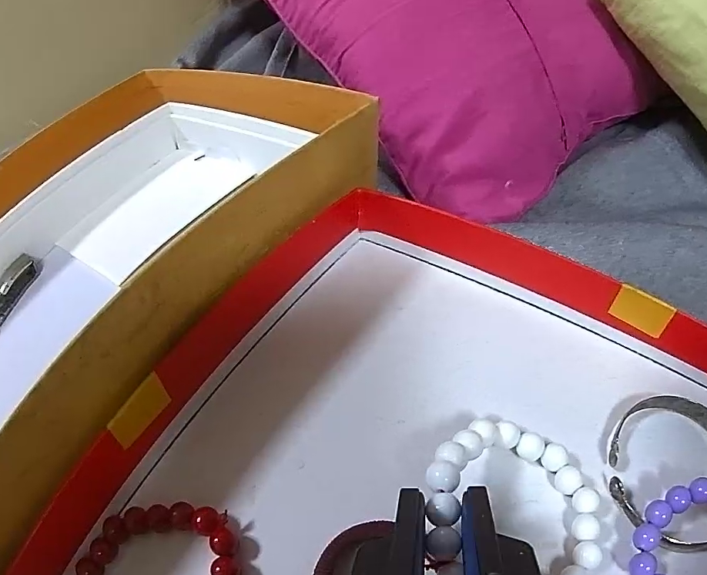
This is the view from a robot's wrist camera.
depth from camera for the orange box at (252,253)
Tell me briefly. It's roughly 18.0 cm from the lens.
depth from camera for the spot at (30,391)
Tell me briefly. It's roughly 10.9 cm from the lens.
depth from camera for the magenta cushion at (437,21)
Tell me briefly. It's roughly 24.2 cm from the lens.
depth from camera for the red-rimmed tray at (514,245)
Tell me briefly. It's roughly 18.7 cm from the lens.
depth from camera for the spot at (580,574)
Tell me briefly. It's roughly 11.3 cm from the lens.
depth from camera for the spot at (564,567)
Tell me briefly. It's roughly 11.6 cm from the lens.
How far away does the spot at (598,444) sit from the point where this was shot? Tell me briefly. Depth: 14.6 cm.
